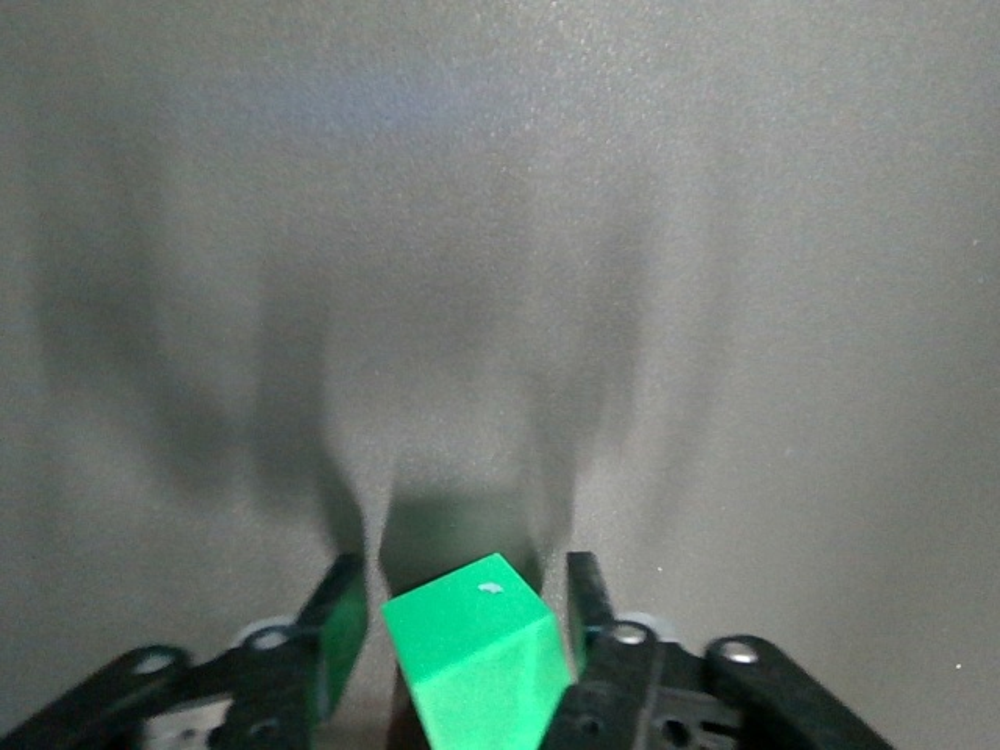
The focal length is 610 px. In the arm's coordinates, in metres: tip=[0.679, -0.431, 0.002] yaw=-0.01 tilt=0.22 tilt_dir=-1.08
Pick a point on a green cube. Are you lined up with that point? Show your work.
Green cube: at (477, 641)
Where the gripper would land: (466, 610)
Error right in the image ≈ 0.002 m
Error up in the image ≈ 0.014 m (measured parallel to the ground, though from here the point appears below the landing spot)
Image right, in the arm's axes = (cos(yaw), sin(yaw)) = (cos(-0.01), sin(-0.01)) = (1.000, -0.010)
Image up, in the arm's axes = (-sin(yaw), cos(yaw)) = (0.010, 1.000)
Move = error right · image right + error up · image up = 0.002 · (1.000, -0.010) + 0.014 · (0.010, 1.000) = (0.002, 0.014) m
Goal = tip + move = (0.679, -0.431) + (0.002, 0.014) = (0.681, -0.417) m
Distance to move = √(0.002² + 0.014²) = 0.014 m
Lined up (within 0.02 m)? 0.014 < 0.02, so yes
